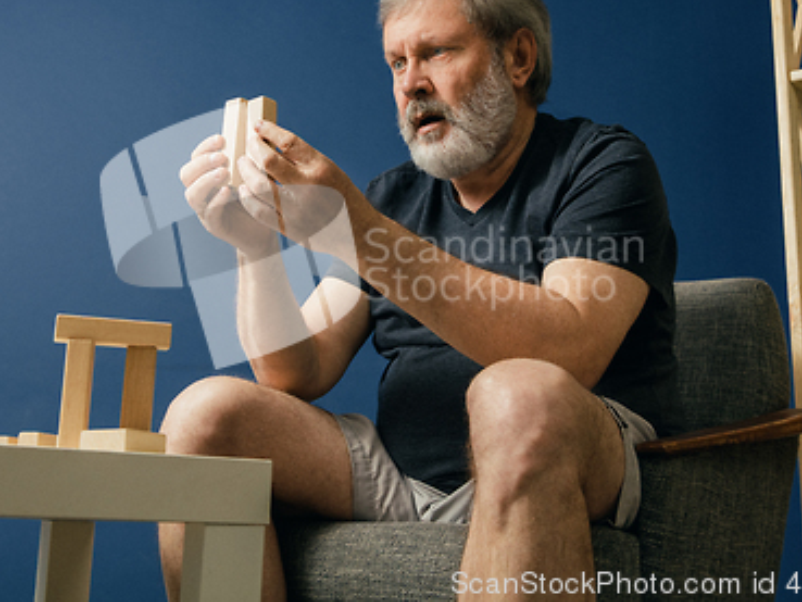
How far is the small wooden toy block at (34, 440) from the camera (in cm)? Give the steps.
Edge pixels: (17, 438), (57, 439)
Actual size: about 3.1 cm
Size in pixels = sqrt((57 - 17)^2 + (439 - 438)^2) = 40 px
Focal length: about 850 px
Distance = focal length * actual size / size in pixels = 850 * 3.1 / 40 = 65.9 cm
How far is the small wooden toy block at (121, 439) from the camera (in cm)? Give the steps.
Edge pixels: (79, 439), (165, 441)
Actual size: about 6.7 cm
Size in pixels = sqrt((165 - 79)^2 + (441 - 439)^2) = 86 px
Distance = focal length * actual size / size in pixels = 850 * 6.7 / 86 = 66.2 cm
